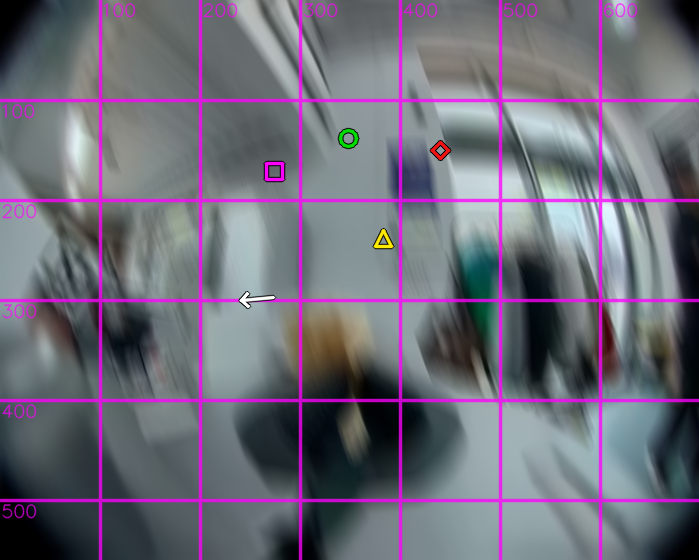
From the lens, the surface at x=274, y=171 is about 59.7 in away.
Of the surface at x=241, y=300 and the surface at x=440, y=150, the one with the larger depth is the surface at x=440, y=150.
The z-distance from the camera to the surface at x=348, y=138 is 52.0 in.
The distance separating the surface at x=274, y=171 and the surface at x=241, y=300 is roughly 51.2 in.
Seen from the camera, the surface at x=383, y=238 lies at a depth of 45.2 in.
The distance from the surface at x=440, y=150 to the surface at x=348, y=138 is 30.8 in.
